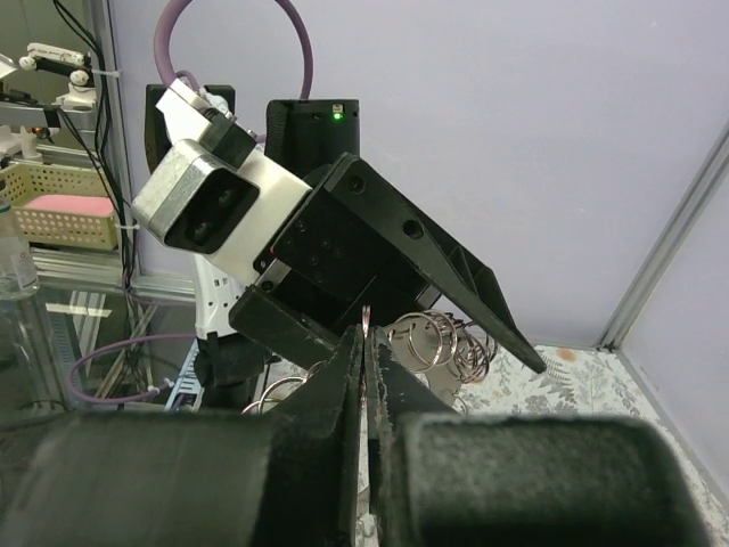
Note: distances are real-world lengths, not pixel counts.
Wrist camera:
distance from pixel x=553, y=230 to pixel x=182, y=165 is roughly 800 millimetres
The z-distance from the camera to pixel x=21, y=166 is 1017 millimetres.
Pixel x=478, y=58 sits 687 millimetres from the camera.
Of pixel x=407, y=194 and pixel x=182, y=165, the shallower in depth is pixel x=182, y=165.
